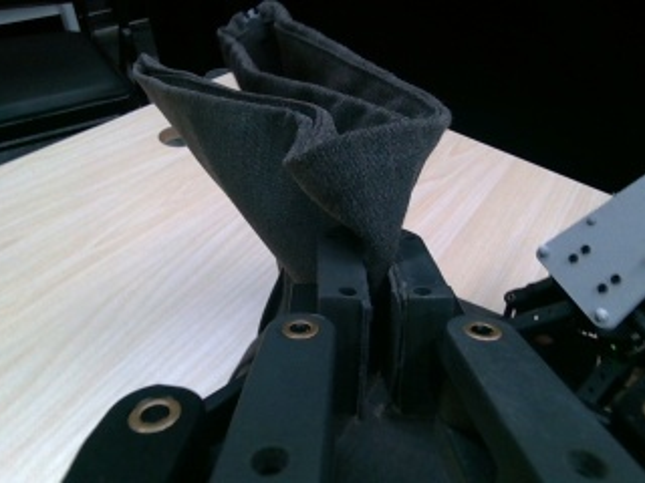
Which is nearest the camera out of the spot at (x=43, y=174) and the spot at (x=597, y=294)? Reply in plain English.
In the depth comparison of the spot at (x=43, y=174) and the spot at (x=597, y=294), the closer one is the spot at (x=597, y=294).
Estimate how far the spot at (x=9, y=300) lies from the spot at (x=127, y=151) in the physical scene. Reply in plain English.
The distance separating the spot at (x=127, y=151) and the spot at (x=9, y=300) is roughly 0.208 metres.
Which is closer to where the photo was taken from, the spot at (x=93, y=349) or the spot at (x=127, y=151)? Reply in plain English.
Depth-wise, of the spot at (x=93, y=349) and the spot at (x=127, y=151), the nearer is the spot at (x=93, y=349).
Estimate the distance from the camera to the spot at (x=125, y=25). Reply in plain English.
From the viewpoint of this photo, the spot at (x=125, y=25) is 1.094 metres away.
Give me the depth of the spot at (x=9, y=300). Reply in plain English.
Seen from the camera, the spot at (x=9, y=300) lies at a depth of 0.334 metres.
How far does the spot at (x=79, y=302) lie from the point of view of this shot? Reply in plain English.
Seen from the camera, the spot at (x=79, y=302) lies at a depth of 0.337 metres.
